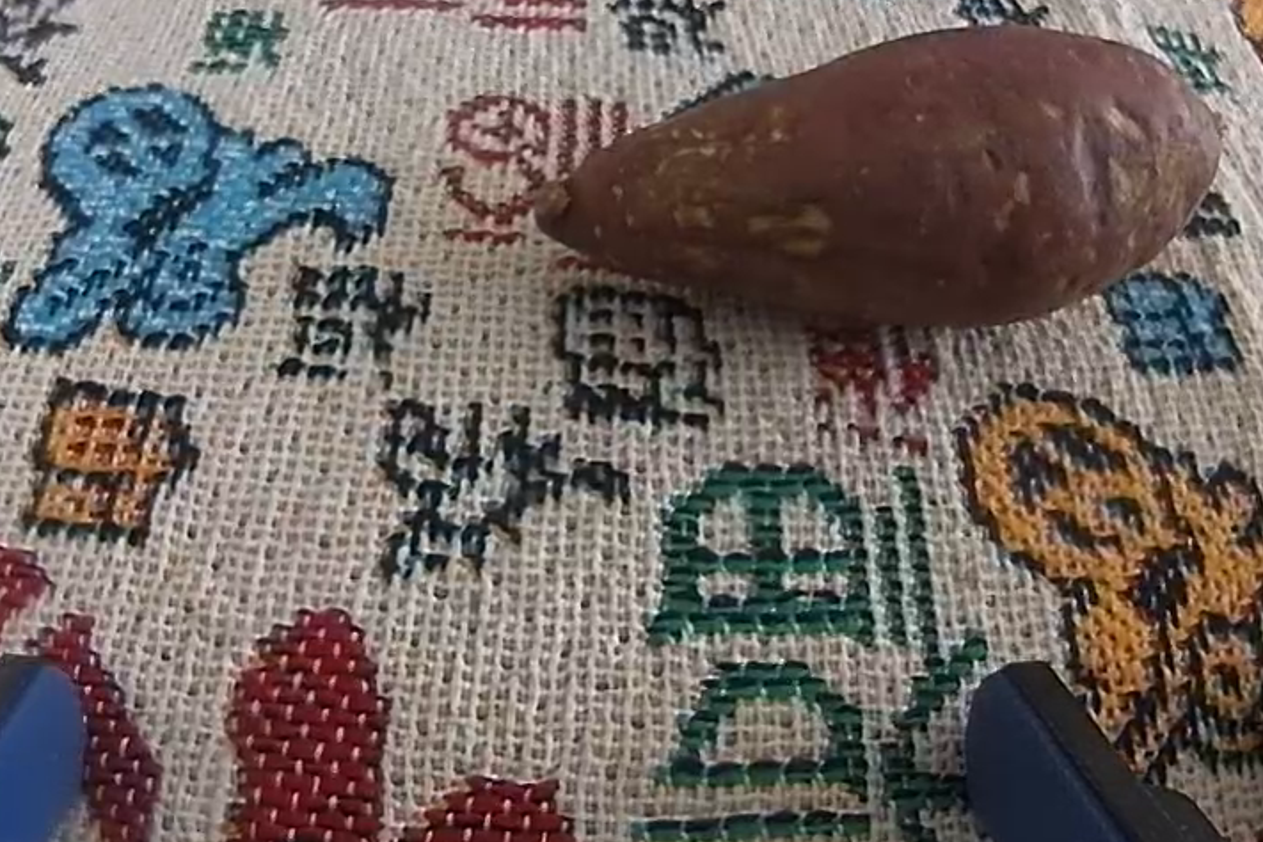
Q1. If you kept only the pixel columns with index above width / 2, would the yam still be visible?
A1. yes

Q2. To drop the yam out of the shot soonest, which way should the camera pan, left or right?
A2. left

